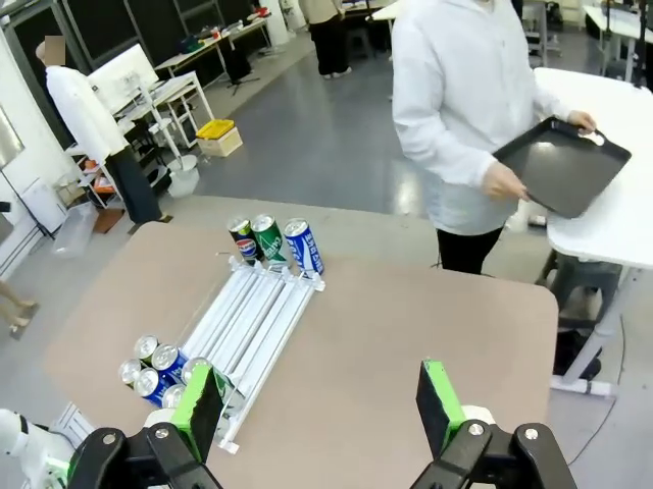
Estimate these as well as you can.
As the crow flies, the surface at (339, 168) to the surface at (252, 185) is 66 centimeters.
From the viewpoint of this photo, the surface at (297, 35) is 589 centimeters away.
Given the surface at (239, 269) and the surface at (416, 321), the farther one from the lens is the surface at (239, 269).
